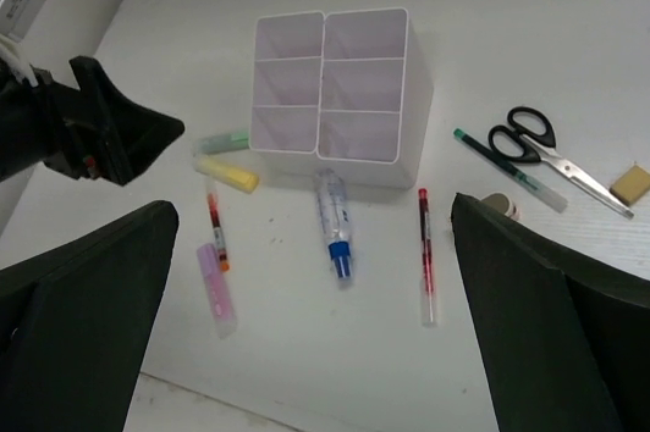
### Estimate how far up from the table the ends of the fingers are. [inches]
14

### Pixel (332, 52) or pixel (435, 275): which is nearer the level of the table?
pixel (435, 275)

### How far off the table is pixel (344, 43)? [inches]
4

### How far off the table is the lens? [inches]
19

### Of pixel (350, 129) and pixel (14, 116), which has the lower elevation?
pixel (350, 129)

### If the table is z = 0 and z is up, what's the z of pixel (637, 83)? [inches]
0

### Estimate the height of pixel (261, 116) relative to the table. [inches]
3

